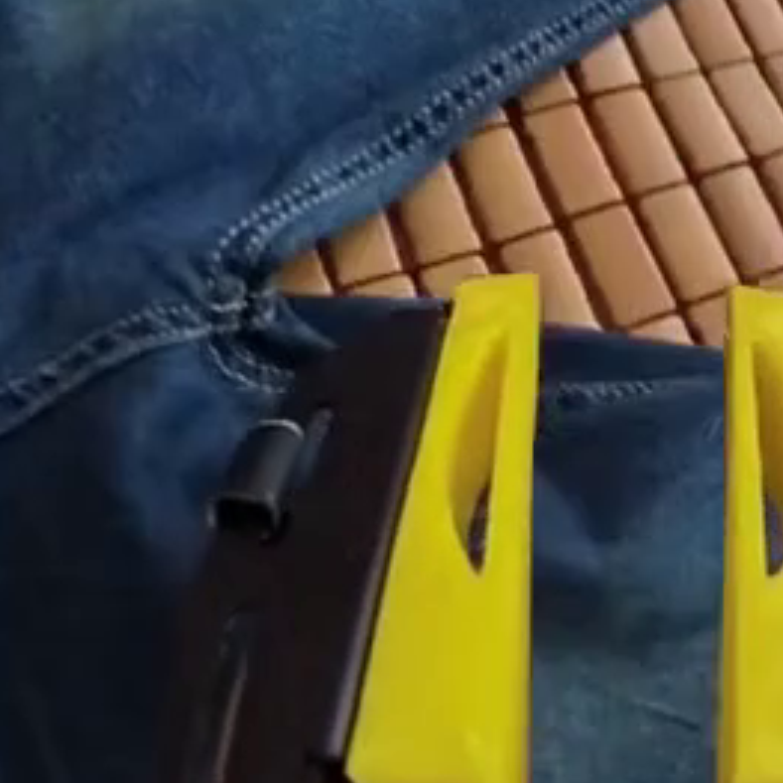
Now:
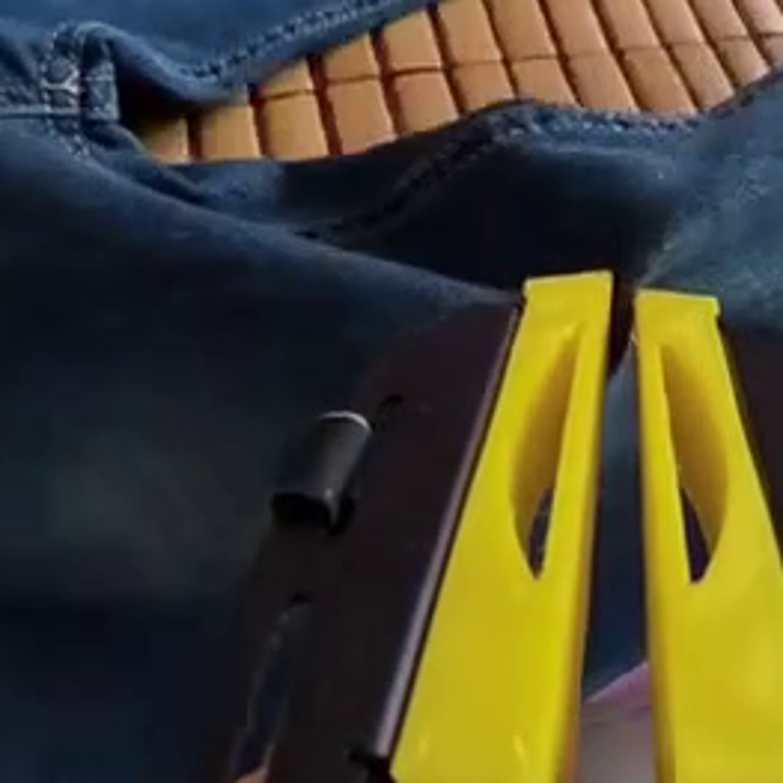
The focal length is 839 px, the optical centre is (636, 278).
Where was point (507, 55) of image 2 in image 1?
[704, 63]
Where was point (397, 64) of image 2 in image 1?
[594, 85]
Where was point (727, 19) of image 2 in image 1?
out of view
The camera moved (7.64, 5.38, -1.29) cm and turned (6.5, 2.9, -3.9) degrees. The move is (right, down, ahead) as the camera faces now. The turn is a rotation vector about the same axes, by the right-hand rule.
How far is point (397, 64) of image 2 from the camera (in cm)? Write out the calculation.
Match in image 1: (594, 85)
Lens distortion: too large to triangulate
Estimated depth ≈ 34.8 cm
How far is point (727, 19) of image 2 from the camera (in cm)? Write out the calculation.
Match in image 1: out of view, so can't triangulate
Estimated depth ≈ 42.5 cm
